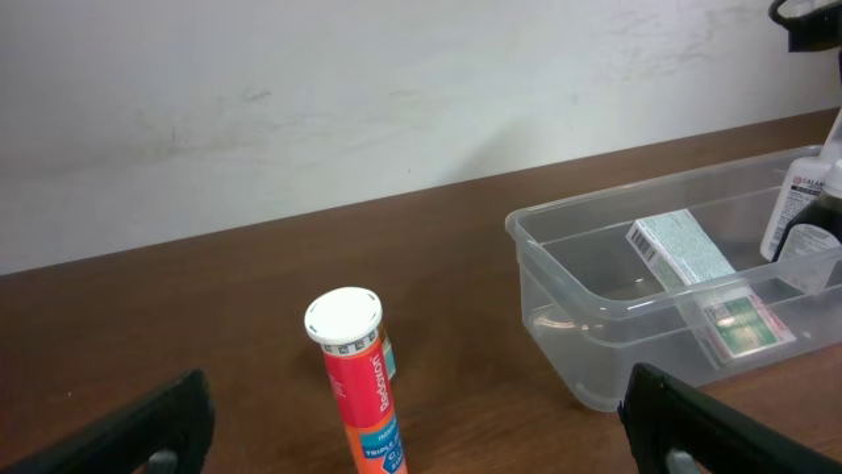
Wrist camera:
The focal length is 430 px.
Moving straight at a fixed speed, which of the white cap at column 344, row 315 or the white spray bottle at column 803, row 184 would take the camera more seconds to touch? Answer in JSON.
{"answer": "the white spray bottle"}
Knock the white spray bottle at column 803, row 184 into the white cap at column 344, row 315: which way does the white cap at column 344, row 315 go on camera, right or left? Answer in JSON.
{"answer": "left"}
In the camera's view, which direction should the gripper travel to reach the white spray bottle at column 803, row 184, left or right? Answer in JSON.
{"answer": "right"}
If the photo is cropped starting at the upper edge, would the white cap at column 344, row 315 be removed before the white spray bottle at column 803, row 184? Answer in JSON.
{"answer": "no"}
